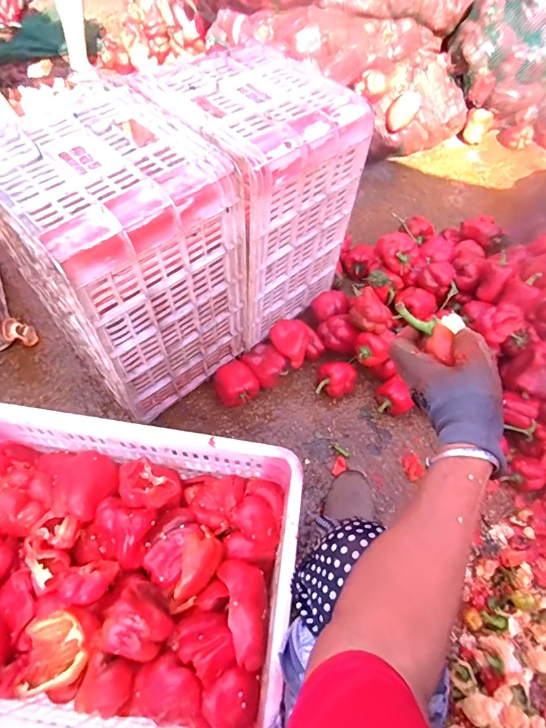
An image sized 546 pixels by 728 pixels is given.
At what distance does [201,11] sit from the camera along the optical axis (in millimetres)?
1579

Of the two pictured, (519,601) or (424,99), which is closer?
(519,601)

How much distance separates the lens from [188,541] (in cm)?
58.8

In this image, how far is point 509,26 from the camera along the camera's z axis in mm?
1423

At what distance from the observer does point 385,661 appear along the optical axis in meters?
0.276

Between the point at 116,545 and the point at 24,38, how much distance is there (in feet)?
7.478

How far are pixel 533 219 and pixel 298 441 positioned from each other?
875 mm

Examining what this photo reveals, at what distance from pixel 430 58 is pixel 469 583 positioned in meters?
1.658

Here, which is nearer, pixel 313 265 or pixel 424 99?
pixel 313 265

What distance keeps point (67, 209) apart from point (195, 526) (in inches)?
18.41

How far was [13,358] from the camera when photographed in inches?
39.53

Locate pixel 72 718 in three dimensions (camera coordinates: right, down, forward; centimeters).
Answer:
(-24.1, 42.6, 50.5)

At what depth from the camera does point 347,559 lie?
0.370 m

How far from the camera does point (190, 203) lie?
0.580 meters

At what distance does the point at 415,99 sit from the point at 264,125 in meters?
0.993

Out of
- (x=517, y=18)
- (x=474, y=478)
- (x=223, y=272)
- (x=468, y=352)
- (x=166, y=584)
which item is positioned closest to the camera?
(x=474, y=478)

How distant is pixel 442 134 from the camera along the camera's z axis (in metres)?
1.575

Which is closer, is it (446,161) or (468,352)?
(468,352)

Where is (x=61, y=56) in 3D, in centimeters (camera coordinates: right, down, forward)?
(-90.4, -131.6, 176.7)

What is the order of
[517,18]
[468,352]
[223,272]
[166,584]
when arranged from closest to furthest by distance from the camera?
[468,352]
[166,584]
[223,272]
[517,18]

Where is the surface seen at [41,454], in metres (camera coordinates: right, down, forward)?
(-0.401, 0.156, 0.721)

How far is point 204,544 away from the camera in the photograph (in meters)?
0.588

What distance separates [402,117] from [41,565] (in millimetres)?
1513
